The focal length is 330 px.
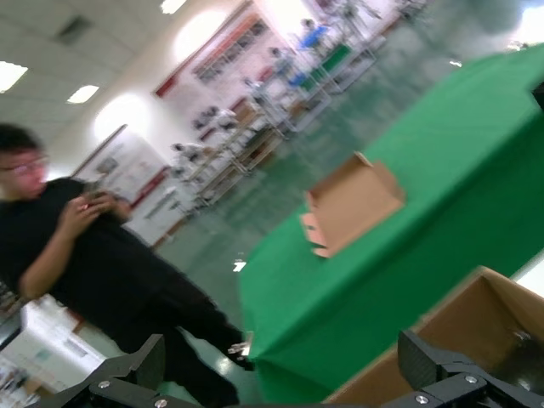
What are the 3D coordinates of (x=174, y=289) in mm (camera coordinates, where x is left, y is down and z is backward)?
(416, 380, -1458)

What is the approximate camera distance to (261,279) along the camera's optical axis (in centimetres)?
108.8

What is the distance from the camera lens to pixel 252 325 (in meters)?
0.91

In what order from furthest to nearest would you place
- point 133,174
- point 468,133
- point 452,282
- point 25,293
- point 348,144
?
point 133,174, point 348,144, point 25,293, point 468,133, point 452,282

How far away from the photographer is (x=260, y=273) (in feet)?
3.70

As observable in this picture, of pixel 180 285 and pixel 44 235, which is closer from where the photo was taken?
pixel 44 235

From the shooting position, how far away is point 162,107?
6624 millimetres

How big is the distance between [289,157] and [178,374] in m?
4.29

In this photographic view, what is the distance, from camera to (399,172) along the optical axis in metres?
0.97

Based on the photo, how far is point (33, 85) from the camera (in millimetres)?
4610

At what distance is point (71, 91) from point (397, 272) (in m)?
6.33

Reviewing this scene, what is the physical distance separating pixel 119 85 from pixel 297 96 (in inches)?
137.03

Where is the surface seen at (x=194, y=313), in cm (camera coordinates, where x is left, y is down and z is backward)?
(34.2, 50.1, -150.6)

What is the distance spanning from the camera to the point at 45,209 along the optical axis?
48.91 inches

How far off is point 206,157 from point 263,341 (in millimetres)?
6018

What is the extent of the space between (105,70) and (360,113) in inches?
177.00

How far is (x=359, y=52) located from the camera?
20.204ft

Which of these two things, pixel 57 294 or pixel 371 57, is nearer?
pixel 57 294

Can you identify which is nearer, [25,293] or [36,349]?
[25,293]

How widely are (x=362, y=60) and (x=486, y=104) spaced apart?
5.87 metres

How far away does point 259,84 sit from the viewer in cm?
642.6

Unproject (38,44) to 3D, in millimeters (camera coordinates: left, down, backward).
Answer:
(2813, -1923, -4014)

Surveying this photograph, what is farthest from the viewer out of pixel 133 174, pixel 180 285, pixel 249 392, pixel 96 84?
pixel 133 174
